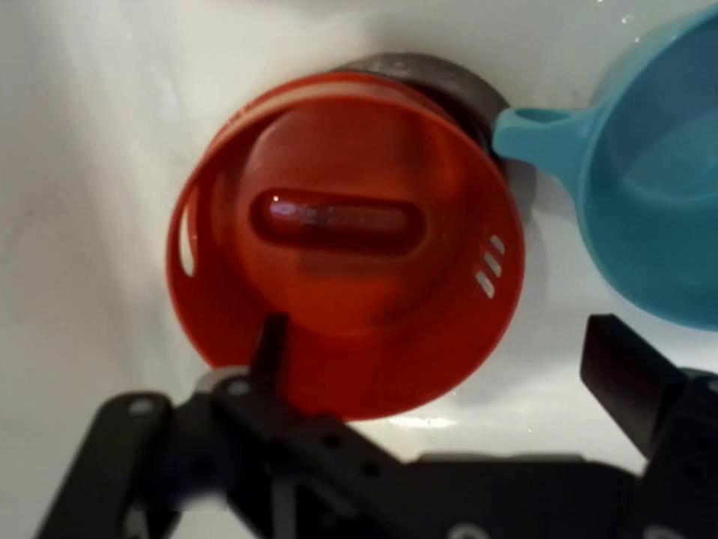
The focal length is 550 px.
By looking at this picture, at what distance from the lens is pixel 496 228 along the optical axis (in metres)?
0.20

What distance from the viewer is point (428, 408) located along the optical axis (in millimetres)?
281

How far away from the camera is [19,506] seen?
195 mm

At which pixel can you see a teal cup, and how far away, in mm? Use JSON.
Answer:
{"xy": [702, 217], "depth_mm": 198}

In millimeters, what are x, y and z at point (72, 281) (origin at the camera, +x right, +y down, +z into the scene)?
(-115, 5, 216)

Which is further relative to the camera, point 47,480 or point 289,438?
point 47,480

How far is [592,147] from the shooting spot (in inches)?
5.79

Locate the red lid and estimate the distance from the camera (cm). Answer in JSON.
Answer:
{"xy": [336, 292], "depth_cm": 24.3}

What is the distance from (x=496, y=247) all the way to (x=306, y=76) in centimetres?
9.5

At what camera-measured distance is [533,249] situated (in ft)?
0.77

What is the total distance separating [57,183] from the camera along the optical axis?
0.20 m

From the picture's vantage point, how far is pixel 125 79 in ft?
0.70

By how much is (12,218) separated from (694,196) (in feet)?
0.79

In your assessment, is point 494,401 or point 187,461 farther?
point 494,401

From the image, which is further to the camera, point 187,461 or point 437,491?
point 187,461

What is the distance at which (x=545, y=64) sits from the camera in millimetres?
198

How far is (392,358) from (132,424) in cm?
14.4

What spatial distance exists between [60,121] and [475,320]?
176 mm

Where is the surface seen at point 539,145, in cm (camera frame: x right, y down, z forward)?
(4.9, -3.4, 15.1)
